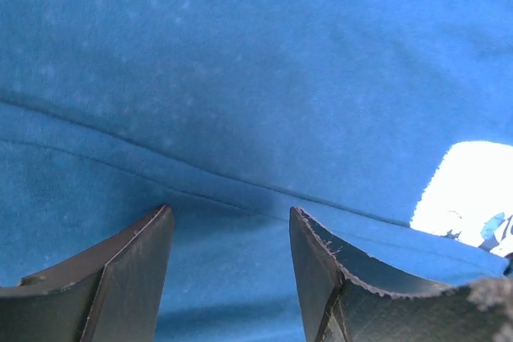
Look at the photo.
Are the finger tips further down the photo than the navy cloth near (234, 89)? yes
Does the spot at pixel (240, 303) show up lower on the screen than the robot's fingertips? yes
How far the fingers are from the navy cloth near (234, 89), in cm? 5.6
